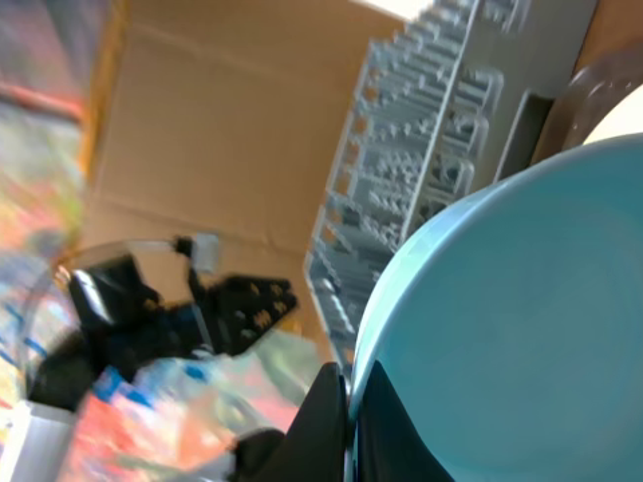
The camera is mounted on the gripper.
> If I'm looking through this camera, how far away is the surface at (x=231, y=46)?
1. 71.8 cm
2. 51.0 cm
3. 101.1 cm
3
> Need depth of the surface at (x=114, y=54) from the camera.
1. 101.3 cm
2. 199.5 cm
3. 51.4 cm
1
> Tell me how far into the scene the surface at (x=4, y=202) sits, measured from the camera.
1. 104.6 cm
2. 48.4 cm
1
